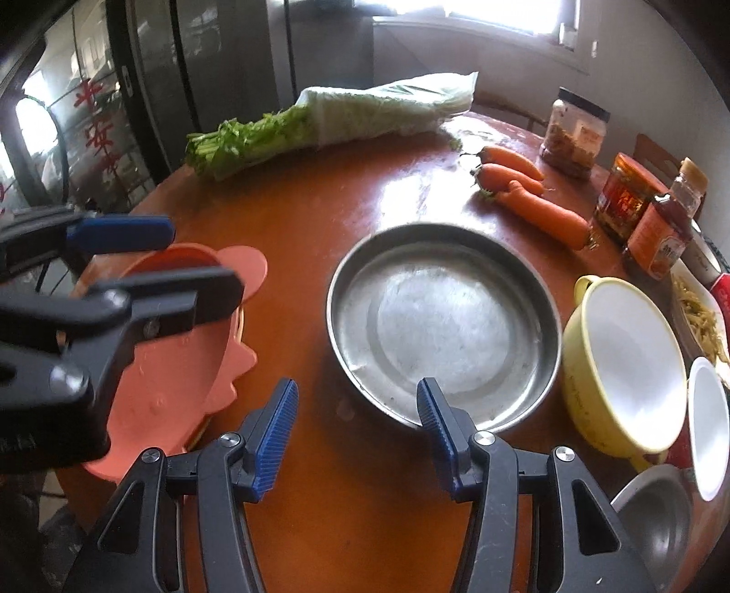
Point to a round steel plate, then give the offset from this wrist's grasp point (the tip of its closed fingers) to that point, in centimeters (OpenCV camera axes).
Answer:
(443,324), offset (4.9, -2.9, 3.6)

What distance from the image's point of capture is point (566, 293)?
0.595ft

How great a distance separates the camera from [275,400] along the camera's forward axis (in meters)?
0.10

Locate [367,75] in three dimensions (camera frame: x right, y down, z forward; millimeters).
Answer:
(29, -1039, 910)

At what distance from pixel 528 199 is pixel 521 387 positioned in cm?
17.7

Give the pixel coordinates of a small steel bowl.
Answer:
[657,516]

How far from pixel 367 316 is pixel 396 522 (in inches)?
4.55

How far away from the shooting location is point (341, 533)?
103 millimetres

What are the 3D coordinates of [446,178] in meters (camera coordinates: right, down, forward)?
(0.093, -0.145, 0.270)

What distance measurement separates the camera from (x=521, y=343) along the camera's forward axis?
0.15 m

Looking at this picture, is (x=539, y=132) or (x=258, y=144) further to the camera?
(x=539, y=132)

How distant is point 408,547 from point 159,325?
0.14 metres

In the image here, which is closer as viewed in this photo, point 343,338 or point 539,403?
point 539,403

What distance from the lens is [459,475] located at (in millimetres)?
68

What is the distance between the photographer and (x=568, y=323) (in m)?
0.14

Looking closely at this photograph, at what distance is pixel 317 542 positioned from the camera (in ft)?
0.33

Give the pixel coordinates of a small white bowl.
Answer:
(710,424)

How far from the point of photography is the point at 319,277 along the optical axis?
189 millimetres

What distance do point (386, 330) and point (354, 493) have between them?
0.302 feet
